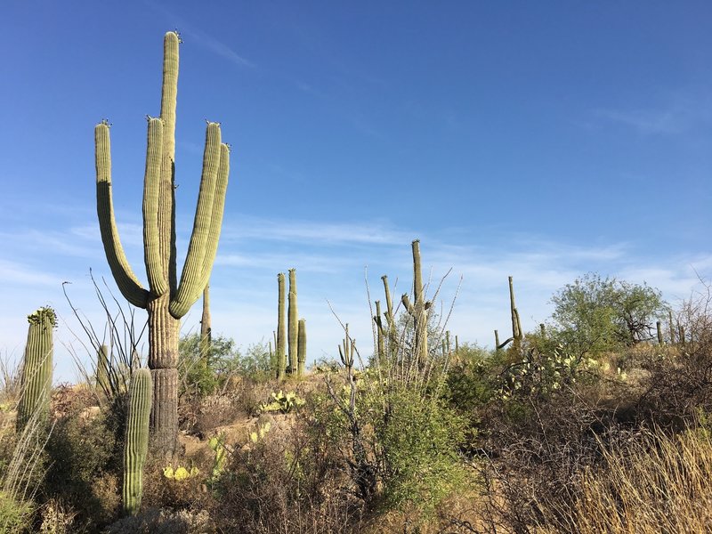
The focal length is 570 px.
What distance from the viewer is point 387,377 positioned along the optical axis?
22.5ft

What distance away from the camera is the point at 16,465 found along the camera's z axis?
23.3 ft

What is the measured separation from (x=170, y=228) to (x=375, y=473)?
5.90m

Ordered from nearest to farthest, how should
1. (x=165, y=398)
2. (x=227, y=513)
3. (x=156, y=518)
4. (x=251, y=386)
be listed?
(x=227, y=513)
(x=156, y=518)
(x=165, y=398)
(x=251, y=386)

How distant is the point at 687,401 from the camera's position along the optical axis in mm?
7781

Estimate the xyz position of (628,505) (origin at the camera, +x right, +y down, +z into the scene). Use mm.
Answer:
(2101, 1840, 4395)

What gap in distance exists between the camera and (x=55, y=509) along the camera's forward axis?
25.2ft

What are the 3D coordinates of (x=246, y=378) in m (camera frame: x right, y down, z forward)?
(-2.99, 3.06, 15.64)

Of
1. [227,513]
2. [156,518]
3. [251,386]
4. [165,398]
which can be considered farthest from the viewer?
[251,386]

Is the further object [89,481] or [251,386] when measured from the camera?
[251,386]

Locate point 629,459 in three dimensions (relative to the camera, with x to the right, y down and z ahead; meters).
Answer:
(2.46, 1.73, 5.14)

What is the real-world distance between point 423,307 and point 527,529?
10.4 ft

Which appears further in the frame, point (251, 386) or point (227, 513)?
point (251, 386)

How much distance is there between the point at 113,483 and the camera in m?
8.55

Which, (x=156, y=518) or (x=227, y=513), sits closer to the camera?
(x=227, y=513)

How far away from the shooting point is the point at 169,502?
833 cm

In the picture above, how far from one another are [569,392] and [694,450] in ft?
12.5

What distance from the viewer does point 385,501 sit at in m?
6.23

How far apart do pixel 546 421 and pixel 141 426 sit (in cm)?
553

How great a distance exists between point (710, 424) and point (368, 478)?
4.60 m

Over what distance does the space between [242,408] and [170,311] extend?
12.4ft

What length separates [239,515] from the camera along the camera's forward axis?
237 inches

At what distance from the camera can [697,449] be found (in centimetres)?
544
